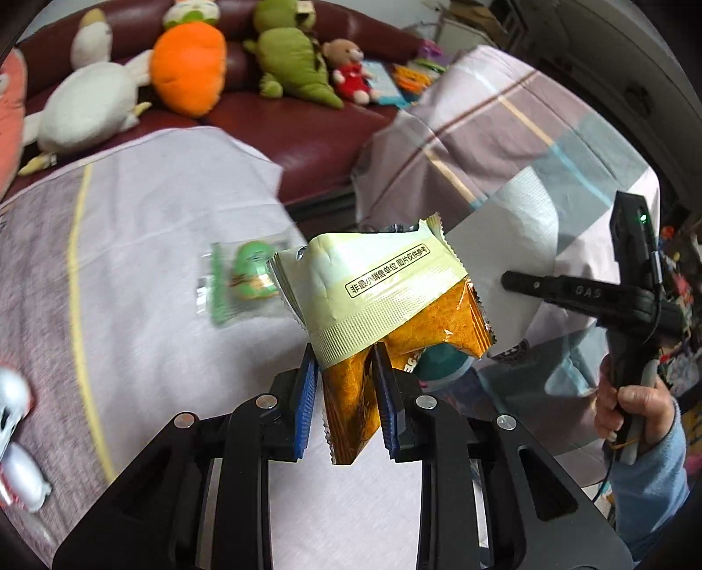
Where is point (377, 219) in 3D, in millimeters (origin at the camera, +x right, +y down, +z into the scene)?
(67, -126, 501)

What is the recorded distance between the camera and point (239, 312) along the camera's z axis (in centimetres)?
21.7

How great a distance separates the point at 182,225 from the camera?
24.9 cm

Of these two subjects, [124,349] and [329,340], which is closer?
[329,340]

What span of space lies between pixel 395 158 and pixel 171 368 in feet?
1.563

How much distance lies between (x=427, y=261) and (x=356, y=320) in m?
0.042

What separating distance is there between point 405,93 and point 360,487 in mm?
1510

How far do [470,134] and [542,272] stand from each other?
12.74 inches

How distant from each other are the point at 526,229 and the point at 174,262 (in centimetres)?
32.5

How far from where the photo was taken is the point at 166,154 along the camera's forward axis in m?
0.304

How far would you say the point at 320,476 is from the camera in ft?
0.533

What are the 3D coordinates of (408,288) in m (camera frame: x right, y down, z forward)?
(0.026, 0.002, 0.105)

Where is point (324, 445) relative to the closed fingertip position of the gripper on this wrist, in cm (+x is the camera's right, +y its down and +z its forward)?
(-1.4, 8.7, 4.8)

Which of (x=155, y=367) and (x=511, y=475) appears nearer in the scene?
(x=511, y=475)

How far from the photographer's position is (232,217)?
275mm

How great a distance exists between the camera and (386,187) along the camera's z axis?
1.568 ft

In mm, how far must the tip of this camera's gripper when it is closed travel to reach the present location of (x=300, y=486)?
118

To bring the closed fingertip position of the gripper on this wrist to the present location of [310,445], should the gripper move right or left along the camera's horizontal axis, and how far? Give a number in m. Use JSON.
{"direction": "left", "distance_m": 0.024}

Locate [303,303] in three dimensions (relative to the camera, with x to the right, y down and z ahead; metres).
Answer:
(-0.016, 0.007, 0.105)

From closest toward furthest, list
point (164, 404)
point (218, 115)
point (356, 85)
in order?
point (164, 404)
point (218, 115)
point (356, 85)

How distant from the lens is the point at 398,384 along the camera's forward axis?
0.085 m

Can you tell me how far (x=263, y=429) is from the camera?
6.6cm

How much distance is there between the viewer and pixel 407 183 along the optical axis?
451 millimetres

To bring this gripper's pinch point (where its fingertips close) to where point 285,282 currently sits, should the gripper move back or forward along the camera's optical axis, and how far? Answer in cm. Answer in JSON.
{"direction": "back", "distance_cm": 1.9}

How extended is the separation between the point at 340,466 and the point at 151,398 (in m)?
0.155

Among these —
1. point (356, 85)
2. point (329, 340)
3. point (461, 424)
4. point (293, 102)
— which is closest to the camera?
point (461, 424)

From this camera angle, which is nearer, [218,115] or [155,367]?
[155,367]
